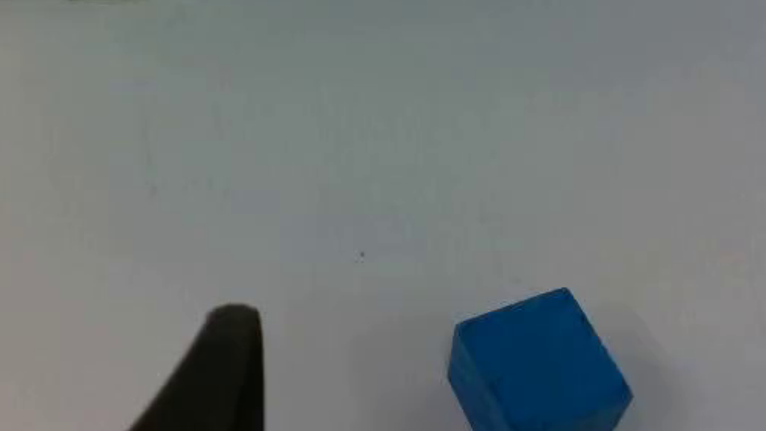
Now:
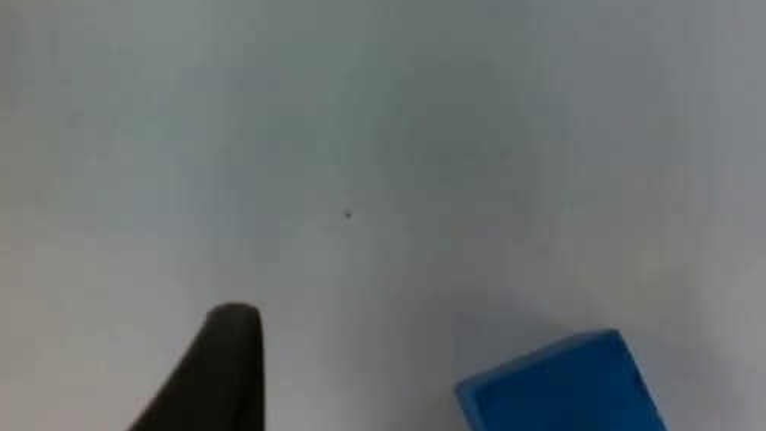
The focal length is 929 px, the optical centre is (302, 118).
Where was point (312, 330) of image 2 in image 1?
[334, 337]
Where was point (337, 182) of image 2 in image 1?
[355, 233]
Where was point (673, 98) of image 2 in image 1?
[610, 180]
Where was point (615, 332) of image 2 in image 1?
[565, 289]
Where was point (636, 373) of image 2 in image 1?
[582, 316]
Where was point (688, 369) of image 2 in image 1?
[638, 367]
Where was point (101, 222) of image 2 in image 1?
[171, 259]
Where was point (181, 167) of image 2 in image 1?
[235, 222]
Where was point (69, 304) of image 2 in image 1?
[141, 317]
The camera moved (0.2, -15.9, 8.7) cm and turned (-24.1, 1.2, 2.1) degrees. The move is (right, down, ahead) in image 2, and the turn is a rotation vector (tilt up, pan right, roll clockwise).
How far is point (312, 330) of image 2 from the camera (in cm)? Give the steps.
Same point in image 1: (334, 337)
Lens distortion: small
Corrected for the turn = (334, 337) rotated by (24.1, -1.2, -2.1) degrees = (315, -61)
Shift in y = -61 - 330 = -391 px
Pixels from centre = -61 - 118 = -179 px
Depth = (focal length * move down - pixels from centre * move ahead) / shift = (929 * (-15.9) - (-179) * 8.7) / (-391) = (-14771.1 - (-1557.3)) / (-391) = -13213.8 / (-391) = 33.8 cm
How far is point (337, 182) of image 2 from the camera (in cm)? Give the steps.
Same point in image 1: (355, 233)
Lens distortion: small
Corrected for the turn = (355, 233) rotated by (24.1, -1.2, -2.1) degrees = (334, -168)
Shift in y = -168 - 182 = -350 px
Pixels from centre = -168 - 118 = -286 px
Depth = (focal length * move down - pixels from centre * move ahead) / shift = (929 * (-15.9) - (-286) * 8.7) / (-350) = (-14771.1 - (-2488.2)) / (-350) = -12282.9 / (-350) = 35.1 cm
